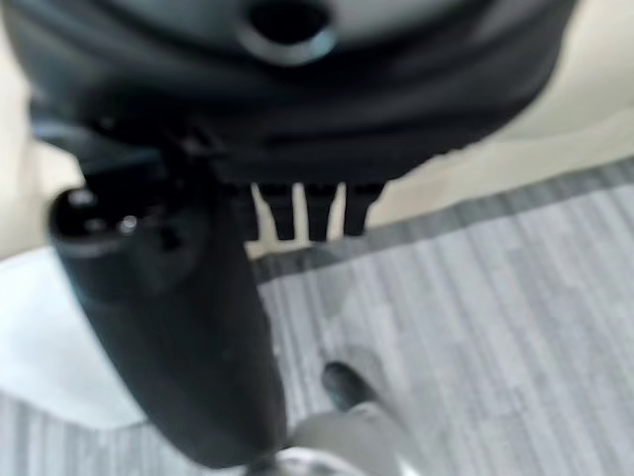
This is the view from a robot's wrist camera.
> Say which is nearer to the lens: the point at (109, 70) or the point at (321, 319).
the point at (109, 70)
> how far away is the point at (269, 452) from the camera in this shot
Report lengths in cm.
10.9 cm from the camera.
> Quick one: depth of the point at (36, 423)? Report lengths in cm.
Maybe 65.6 cm.
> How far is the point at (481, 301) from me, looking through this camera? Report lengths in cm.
Close to 59.0 cm.
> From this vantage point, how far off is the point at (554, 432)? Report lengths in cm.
51.2 cm, roughly.
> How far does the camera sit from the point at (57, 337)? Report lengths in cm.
35.1 cm.
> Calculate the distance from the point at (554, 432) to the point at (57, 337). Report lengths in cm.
My estimate is 76.7 cm.
